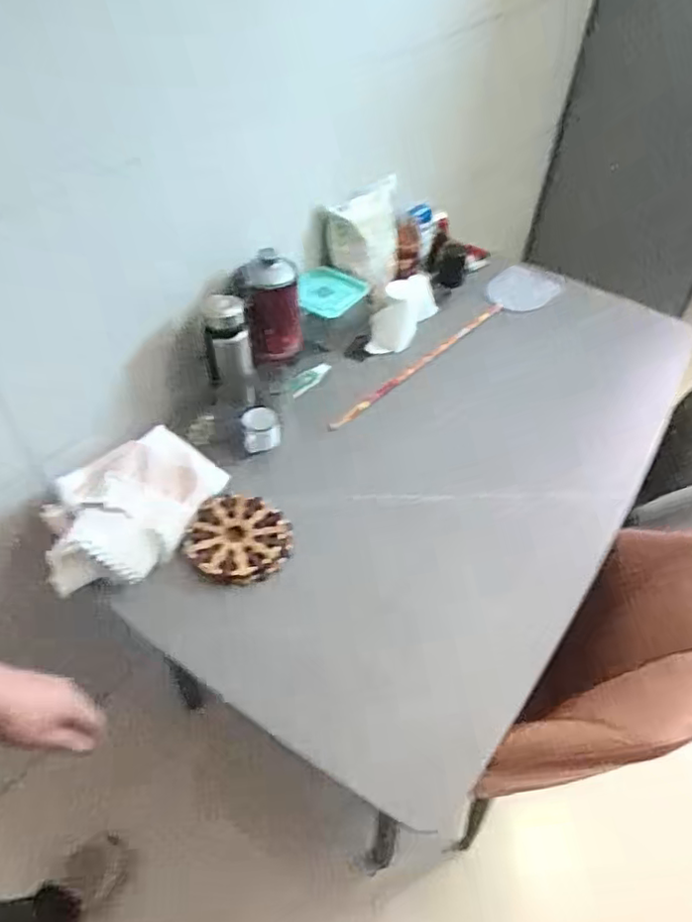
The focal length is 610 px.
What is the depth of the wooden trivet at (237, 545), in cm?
101.2
